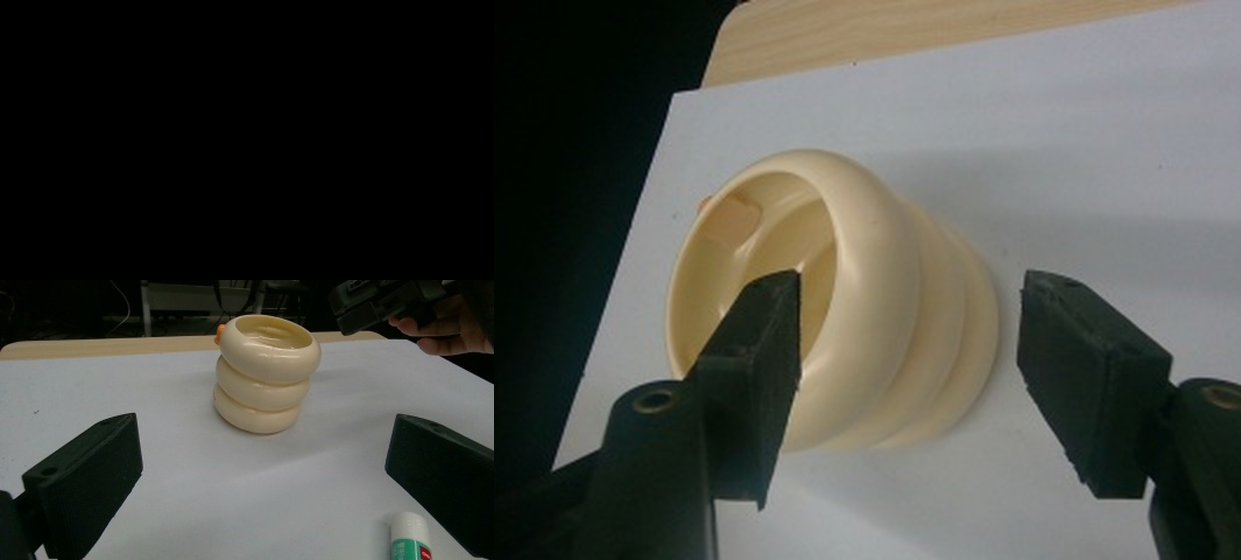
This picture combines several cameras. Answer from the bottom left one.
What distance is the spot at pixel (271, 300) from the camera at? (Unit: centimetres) It's about 223.3 centimetres away.
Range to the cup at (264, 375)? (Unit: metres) About 0.227 metres.
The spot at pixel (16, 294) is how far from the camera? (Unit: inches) Roughly 54.9 inches from the viewpoint.
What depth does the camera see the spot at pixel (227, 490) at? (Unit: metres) 0.220 metres from the camera.
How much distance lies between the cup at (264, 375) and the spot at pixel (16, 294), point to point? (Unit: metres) About 1.858 metres apart.
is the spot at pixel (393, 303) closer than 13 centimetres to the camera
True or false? false
